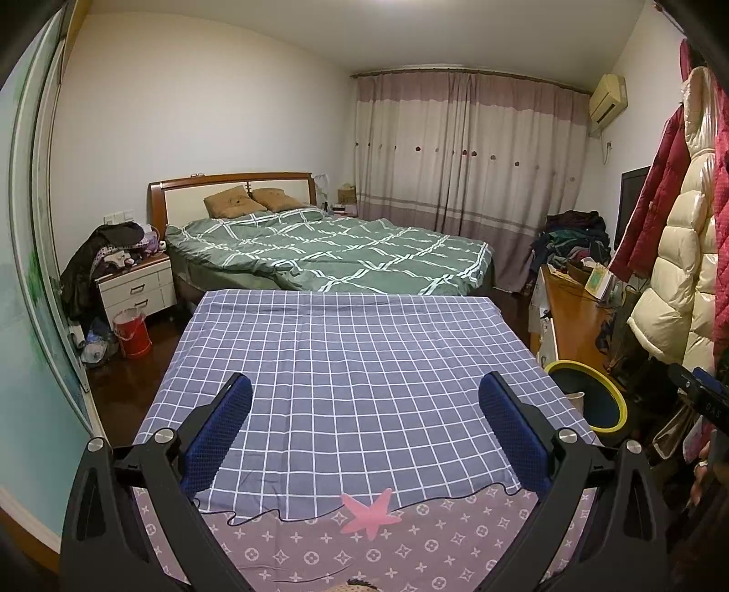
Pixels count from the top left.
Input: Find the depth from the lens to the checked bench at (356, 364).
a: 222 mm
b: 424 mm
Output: b: 424 mm
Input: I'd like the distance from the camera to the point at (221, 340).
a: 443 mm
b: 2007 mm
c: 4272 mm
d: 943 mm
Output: a: 443 mm
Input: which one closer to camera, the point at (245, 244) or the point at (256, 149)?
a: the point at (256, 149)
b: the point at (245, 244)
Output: b: the point at (245, 244)
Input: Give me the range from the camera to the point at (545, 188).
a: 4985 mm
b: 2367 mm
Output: b: 2367 mm
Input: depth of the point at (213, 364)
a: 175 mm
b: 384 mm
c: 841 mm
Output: b: 384 mm
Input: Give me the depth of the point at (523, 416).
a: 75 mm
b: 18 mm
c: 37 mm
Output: a: 75 mm
